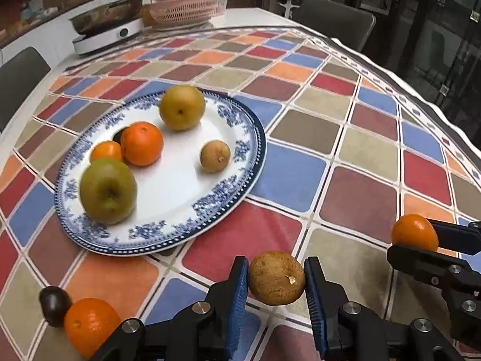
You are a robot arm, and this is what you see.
How broad is the small brown fruit at (216, 156)? Tell me briefly. -> Around 2.5 centimetres, I'd say.
Where along the depth axis is the small brown fruit at (216, 156), counting from the camera? Tell me briefly. -> Roughly 18.1 centimetres.
Which one is closer to the lens, the brown round fruit at (277, 278) or the blue-and-white plate, in this image? Tell me briefly. -> The brown round fruit.
